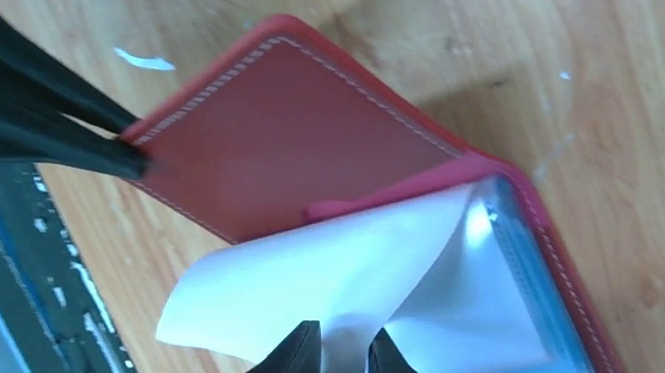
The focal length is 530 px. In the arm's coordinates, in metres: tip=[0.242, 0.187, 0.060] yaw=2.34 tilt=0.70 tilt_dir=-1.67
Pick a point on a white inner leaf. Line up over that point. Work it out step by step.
White inner leaf: pixel (252, 295)
Spot straight below the gripper: (404, 282)
Offset right in the picture: about -0.028 m
Offset up in the picture: about 0.008 m (measured parallel to the ground, though from here the point appears below the landing spot)
Picture right, in the arm's axes = (cos(yaw), sin(yaw)) = (cos(2.34), sin(2.34)) = (-0.696, 0.718)
Picture up, in the arm's axes = (-sin(yaw), cos(yaw)) = (-0.718, -0.696)
Move = offset right * picture right + offset up * picture up = -0.028 * (-0.696, 0.718) + 0.008 * (-0.718, -0.696) = (0.014, -0.026) m
Goal = tip + move = (0.242, 0.187) + (0.014, -0.026) = (0.256, 0.161) m
Length of the move = sqrt(0.014^2 + (-0.026)^2) = 0.030 m
Lined up before the move (within 0.02 m)? 0.030 >= 0.02, so no
